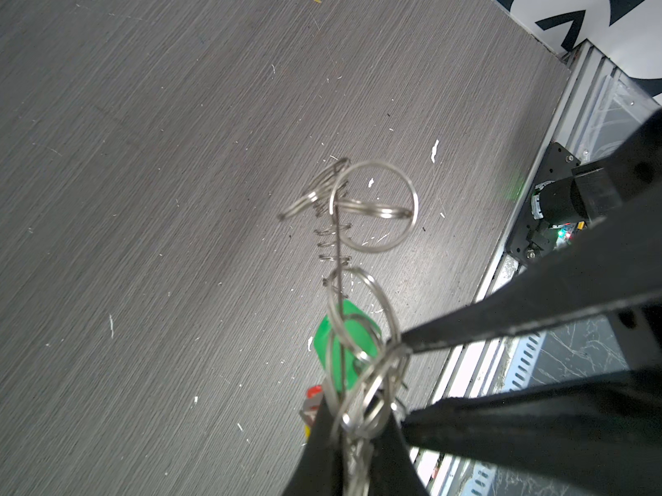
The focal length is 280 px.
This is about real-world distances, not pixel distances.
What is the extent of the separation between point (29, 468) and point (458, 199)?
1.837 ft

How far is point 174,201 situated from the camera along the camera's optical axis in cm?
34.0

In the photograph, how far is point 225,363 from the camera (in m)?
0.337

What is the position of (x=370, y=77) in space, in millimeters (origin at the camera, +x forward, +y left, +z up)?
(390, -59, 231)

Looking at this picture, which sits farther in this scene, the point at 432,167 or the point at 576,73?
the point at 576,73

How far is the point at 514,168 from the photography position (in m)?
0.417

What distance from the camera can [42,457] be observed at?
30.7 cm

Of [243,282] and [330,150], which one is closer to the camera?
[243,282]

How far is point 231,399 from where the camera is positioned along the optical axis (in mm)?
335

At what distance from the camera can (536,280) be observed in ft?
0.184

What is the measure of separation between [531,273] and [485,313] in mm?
13

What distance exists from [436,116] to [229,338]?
40.3 centimetres

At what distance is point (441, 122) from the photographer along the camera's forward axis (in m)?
0.402

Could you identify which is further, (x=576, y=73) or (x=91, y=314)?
(x=576, y=73)

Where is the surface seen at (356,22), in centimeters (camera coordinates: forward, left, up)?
(39.2, -3.8, 31.0)

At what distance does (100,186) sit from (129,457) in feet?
0.898

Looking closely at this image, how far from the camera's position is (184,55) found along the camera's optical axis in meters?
0.353
